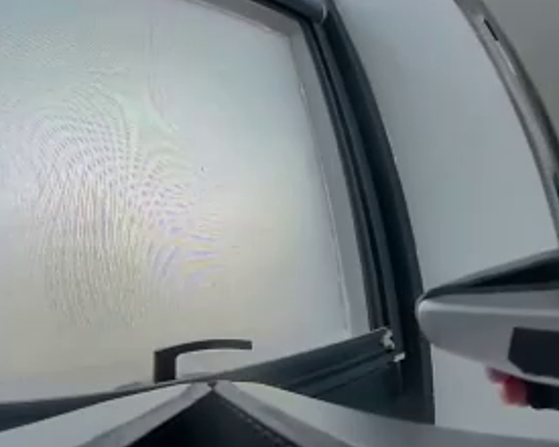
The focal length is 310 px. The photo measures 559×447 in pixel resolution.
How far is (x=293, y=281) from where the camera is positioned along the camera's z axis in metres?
0.52

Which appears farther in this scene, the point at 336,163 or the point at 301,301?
the point at 336,163

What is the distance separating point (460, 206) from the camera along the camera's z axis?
0.53 metres

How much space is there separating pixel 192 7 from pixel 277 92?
264 millimetres

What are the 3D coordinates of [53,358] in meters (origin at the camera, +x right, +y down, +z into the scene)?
(-0.244, 0.152, 0.261)

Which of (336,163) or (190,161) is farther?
(336,163)

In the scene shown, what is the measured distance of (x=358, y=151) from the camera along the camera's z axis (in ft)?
2.01

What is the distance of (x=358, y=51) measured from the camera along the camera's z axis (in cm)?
70.2

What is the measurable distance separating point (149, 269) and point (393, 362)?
443 millimetres

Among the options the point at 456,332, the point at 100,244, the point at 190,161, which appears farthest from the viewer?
the point at 190,161

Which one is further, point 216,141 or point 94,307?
point 216,141

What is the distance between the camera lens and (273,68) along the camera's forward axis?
2.197 ft

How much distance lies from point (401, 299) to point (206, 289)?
35.3 cm

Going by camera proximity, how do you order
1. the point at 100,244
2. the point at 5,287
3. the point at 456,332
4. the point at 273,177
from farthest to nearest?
the point at 273,177, the point at 100,244, the point at 5,287, the point at 456,332

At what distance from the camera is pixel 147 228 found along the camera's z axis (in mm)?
381

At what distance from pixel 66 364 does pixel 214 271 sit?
0.764ft

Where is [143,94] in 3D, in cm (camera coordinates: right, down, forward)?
(-20.8, -21.0, 43.5)

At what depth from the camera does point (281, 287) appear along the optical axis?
50.0 cm

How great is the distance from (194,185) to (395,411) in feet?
1.80

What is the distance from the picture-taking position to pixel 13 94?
0.30 metres

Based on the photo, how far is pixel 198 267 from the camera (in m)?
0.41

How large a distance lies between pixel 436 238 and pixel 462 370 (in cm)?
23.7

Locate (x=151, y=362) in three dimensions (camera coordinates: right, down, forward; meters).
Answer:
(-0.152, 0.173, 0.331)
